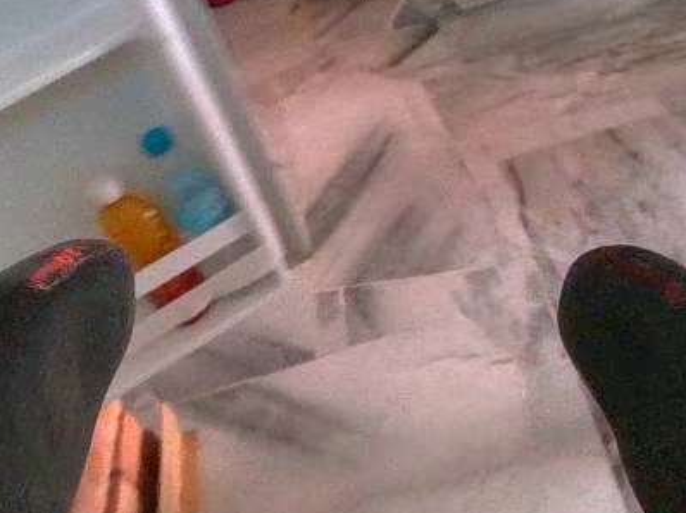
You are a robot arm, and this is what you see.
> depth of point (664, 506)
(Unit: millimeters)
82 mm from the camera.
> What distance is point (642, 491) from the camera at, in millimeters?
About 86 mm from the camera.
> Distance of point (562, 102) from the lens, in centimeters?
Depth: 134.1 cm.
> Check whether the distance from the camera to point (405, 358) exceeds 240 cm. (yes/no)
no
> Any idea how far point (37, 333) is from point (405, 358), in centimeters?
Just about 96.3 cm.
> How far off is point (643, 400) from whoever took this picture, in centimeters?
Its depth is about 8.5 cm.
